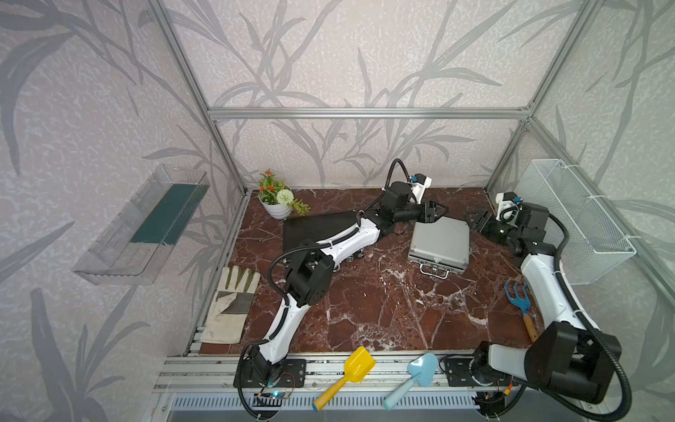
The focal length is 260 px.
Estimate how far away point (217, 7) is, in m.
0.733
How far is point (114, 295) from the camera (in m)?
0.620
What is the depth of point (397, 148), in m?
1.114
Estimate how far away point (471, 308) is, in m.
0.878
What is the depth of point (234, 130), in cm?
103.3
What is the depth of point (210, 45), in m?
0.799
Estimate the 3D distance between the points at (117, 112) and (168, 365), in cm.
71.6
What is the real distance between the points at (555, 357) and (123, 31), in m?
1.140
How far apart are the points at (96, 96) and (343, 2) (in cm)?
65.2
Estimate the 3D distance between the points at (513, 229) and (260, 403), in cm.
84.0
